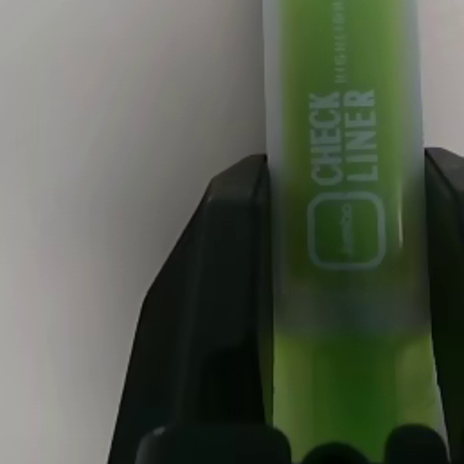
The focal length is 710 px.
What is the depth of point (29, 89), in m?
0.17
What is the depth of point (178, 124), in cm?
16.8
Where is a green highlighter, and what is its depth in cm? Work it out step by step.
Position in the image: (353, 369)
Edge pixels: (269, 161), (421, 151)
Size in pixels = √((421 − 269)² + (161 − 151)²) = 152 px
Actual size ≈ 2.4 cm
Depth = focal length × actual size / size in pixels = 710 × 2.4 / 152 = 11.2 cm
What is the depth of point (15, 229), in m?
0.17
